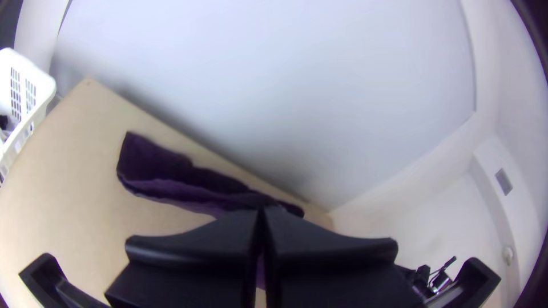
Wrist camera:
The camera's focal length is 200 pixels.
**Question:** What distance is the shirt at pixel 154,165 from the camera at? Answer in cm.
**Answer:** 41.3 centimetres

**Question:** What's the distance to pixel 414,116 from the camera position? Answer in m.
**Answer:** 0.716 metres

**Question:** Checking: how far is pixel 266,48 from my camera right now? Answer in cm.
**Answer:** 54.3 centimetres

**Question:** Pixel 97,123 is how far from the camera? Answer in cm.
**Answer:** 34.1 centimetres

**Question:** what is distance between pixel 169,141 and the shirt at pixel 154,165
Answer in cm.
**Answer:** 10.1 centimetres

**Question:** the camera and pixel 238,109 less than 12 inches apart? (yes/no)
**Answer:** no

